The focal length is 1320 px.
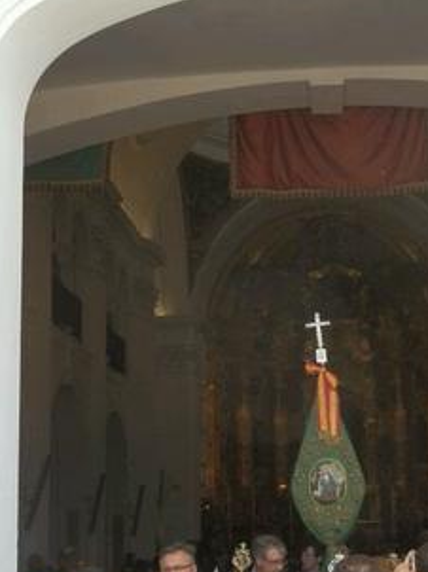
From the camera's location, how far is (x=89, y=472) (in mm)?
17782

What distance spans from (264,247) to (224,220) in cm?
165

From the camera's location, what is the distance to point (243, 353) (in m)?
24.6

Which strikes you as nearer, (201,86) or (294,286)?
(201,86)

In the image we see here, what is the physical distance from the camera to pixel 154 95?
1047 centimetres

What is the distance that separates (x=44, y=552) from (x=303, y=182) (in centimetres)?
611

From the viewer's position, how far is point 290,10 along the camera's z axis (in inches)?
379

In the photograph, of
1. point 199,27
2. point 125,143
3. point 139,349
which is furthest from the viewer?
point 139,349

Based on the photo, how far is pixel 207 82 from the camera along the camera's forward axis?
413 inches

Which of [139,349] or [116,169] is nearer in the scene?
[116,169]

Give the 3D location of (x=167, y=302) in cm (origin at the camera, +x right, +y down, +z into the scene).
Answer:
(-80, 28, 2309)

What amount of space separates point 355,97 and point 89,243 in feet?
24.8

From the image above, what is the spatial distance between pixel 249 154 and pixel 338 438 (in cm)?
363

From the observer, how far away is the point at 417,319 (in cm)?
2442

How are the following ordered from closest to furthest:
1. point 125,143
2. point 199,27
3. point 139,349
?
point 199,27 < point 125,143 < point 139,349

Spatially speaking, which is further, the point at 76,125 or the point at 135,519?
the point at 135,519

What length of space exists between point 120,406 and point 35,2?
13.3 metres

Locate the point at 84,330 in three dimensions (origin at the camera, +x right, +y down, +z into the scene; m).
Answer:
(-1.72, 0.59, 17.71)

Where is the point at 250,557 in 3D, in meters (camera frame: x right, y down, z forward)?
(0.24, 1.79, 8.72)

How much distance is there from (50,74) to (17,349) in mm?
3654

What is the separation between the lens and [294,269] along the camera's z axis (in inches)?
993

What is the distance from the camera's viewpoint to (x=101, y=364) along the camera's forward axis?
18456mm

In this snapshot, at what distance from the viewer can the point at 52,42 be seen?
25.1ft
